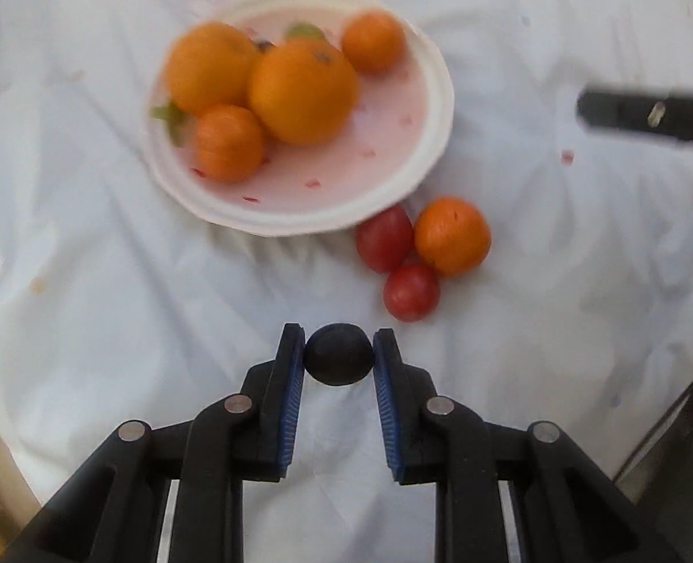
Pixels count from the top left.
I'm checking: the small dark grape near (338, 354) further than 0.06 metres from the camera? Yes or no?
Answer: yes
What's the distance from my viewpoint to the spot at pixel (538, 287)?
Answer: roughly 0.203 metres
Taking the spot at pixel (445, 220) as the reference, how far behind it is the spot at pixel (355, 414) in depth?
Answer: roughly 0.027 metres
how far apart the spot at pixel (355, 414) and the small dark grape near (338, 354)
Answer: roughly 0.100 metres
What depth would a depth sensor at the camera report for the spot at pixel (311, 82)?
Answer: roughly 0.163 metres
